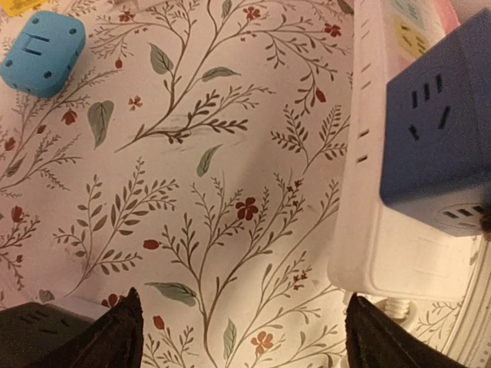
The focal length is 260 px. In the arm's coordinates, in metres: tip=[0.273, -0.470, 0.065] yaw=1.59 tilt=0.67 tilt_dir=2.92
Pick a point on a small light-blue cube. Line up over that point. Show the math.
Small light-blue cube: at (42, 42)
Going straight down, the gripper lands at: (227, 285)
Error right in the image ≈ -0.141 m
Error up in the image ≈ 0.158 m
Image right, in the arm's axes = (cos(yaw), sin(yaw)) = (cos(1.59), sin(1.59)) = (-0.019, 1.000)
Image up, in the arm's axes = (-sin(yaw), cos(yaw)) = (-1.000, -0.019)
Move = error right × image right + error up × image up = -0.141 × (-0.019, 1.000) + 0.158 × (-1.000, -0.019) = (-0.155, -0.144) m
Target = tip + move = (0.273, -0.470) + (-0.155, -0.144) = (0.118, -0.614) m
Length of the move = √((-0.155)² + (-0.144)²) = 0.212 m
Lined up already (within 0.02 m)? 0.212 ≥ 0.02, so no
